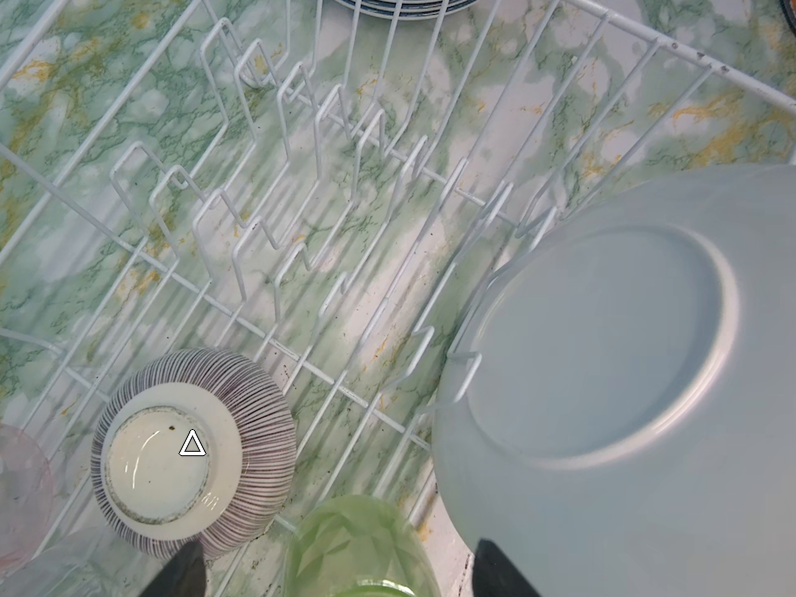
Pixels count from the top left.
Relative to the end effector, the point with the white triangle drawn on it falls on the left.
